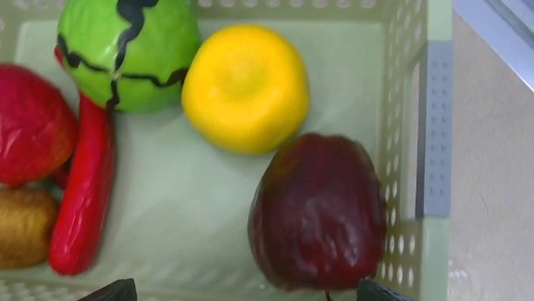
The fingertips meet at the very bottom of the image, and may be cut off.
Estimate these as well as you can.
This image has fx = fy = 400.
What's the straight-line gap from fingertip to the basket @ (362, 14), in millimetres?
Around 201 millimetres, I'd say.
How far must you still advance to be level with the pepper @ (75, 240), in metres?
About 0.074 metres along the axis.
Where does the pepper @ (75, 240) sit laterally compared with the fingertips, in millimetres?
Roughly 101 millimetres to the left for the pepper @ (75, 240).
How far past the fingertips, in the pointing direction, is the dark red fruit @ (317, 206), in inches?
Close to 2.0 inches.
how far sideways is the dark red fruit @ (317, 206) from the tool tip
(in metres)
About 0.035 metres to the right, I think.
